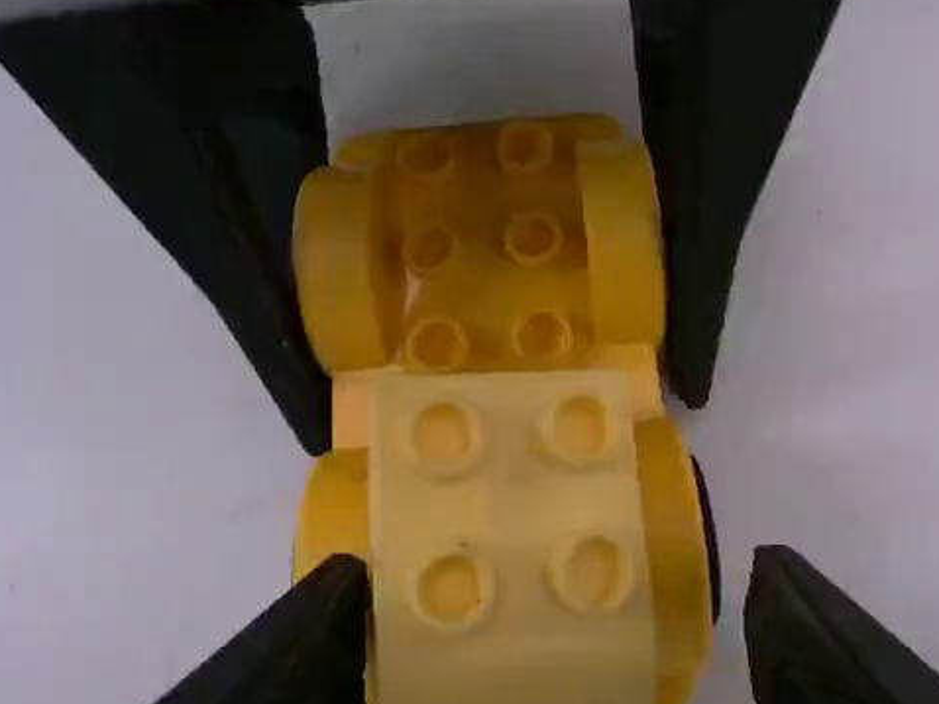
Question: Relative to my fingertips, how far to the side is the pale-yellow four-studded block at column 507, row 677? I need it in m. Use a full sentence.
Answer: Taken left-right from the claw, the pale-yellow four-studded block at column 507, row 677 is located 0.006 meters to the left.

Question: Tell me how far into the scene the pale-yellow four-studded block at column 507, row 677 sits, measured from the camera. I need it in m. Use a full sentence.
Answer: The distance from the camera to the pale-yellow four-studded block at column 507, row 677 comes out to 0.087 meters.

